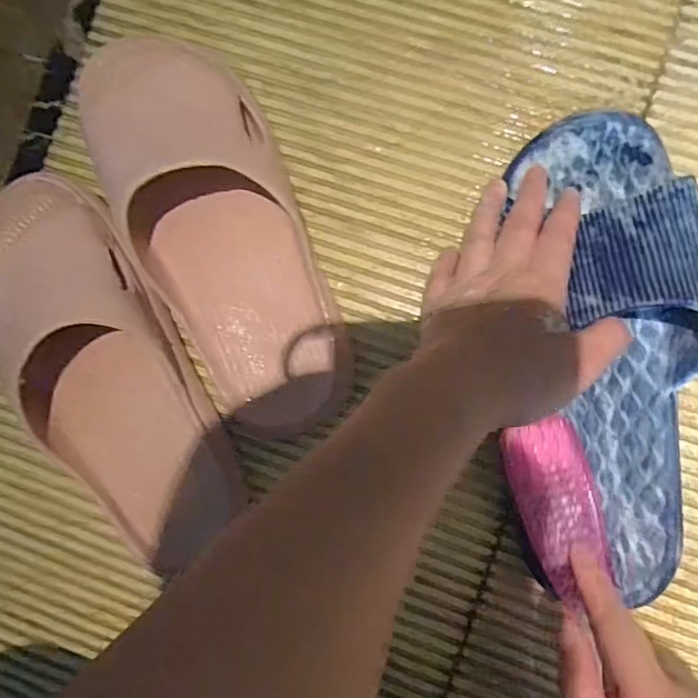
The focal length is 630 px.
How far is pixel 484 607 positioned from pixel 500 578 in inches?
0.79

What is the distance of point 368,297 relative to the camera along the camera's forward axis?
1.280ft

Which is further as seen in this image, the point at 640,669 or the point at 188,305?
the point at 188,305

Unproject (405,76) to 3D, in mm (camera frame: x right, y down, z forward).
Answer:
(35, -169, 391)

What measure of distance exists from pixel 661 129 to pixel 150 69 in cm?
31.0

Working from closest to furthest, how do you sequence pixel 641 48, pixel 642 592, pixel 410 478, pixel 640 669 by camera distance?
1. pixel 410 478
2. pixel 640 669
3. pixel 642 592
4. pixel 641 48

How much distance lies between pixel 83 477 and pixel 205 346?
0.362ft

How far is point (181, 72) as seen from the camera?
1.263 feet

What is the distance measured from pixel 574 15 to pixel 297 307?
245mm

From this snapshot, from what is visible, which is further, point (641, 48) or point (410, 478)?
point (641, 48)

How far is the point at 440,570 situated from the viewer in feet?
1.229

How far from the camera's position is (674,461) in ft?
1.136

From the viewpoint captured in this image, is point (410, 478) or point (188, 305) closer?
point (410, 478)

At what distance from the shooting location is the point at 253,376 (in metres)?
0.378

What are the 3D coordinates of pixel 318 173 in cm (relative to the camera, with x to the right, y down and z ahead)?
(-1.9, -11.0, 39.6)

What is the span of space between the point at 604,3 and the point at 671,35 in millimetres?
44

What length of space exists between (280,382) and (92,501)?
0.453 ft

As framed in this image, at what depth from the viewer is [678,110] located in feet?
1.221

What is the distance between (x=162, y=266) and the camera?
1.237 ft

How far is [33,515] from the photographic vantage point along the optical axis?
15.88 inches

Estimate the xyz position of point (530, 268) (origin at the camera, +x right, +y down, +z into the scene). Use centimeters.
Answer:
(9.3, -4.1, 32.3)

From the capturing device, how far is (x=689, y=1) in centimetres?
37.6

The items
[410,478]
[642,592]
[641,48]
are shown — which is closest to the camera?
[410,478]
